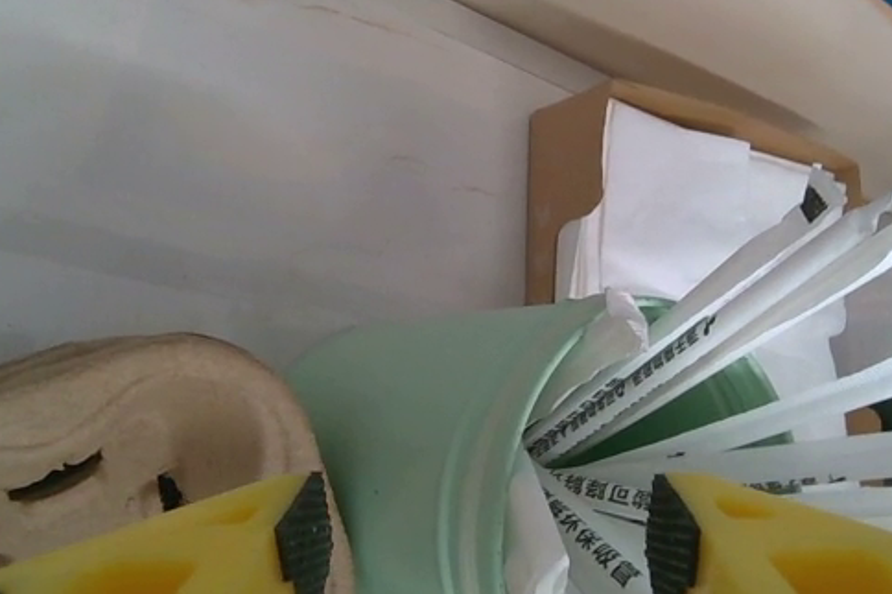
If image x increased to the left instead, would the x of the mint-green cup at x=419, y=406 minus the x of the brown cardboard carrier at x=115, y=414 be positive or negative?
negative

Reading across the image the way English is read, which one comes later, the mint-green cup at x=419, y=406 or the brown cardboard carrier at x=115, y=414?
the mint-green cup

